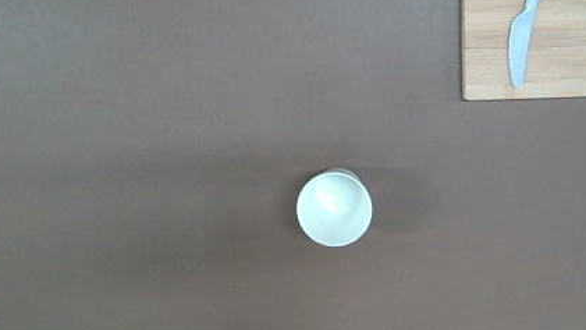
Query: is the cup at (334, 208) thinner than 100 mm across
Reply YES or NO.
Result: YES.
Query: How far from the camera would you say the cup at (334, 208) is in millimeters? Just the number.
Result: 589
